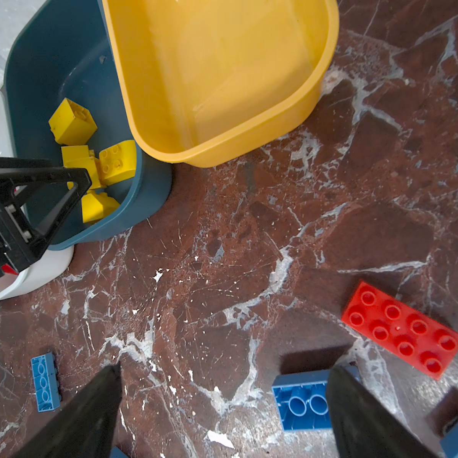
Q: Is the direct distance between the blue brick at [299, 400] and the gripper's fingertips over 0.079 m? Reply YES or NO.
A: YES.
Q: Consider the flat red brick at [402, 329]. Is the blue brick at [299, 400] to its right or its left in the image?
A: Left.
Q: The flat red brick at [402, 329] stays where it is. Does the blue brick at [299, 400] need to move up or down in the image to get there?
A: Up.
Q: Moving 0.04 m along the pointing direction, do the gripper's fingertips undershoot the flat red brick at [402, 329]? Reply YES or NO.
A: YES.
